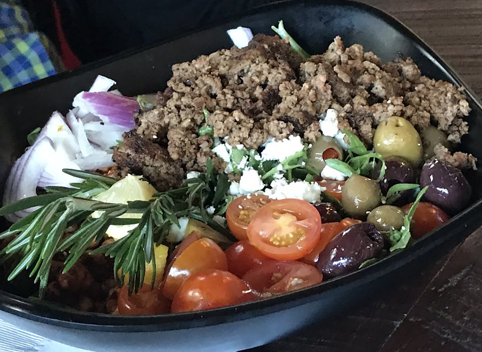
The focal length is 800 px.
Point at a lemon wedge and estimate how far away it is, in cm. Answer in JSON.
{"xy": [123, 197], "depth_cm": 31.3}
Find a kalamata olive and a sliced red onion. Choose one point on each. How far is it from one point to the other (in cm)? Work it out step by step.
Kalamata olive: at (350, 249), depth ≈ 28.3 cm
Sliced red onion: at (108, 107), depth ≈ 36.4 cm
Gap in the image plane ≈ 11.5 cm
Depth gap = 36.4 - 28.3 = 8.1 cm
Distance = sqrt(gap in the image plane^2 + depth gap^2) = sqrt(11.5^2 + 8.1^2) = 14.1 cm
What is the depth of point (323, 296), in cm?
26.6
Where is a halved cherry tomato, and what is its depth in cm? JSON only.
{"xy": [210, 291], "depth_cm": 27.4}
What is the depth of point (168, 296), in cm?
29.1
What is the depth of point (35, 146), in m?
0.351
